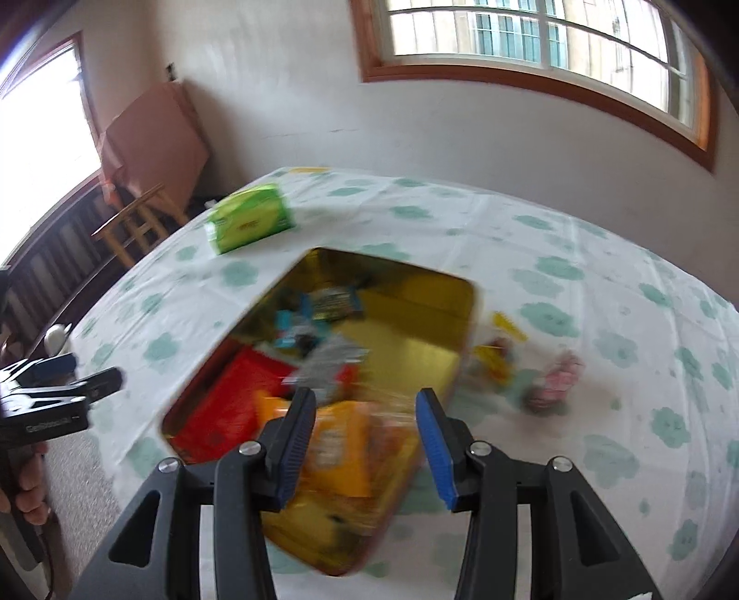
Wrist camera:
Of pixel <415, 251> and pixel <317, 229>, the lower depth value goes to pixel <415, 251>.
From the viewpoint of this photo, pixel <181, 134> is 59 inches away.
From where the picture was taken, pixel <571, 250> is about 13 inches away.
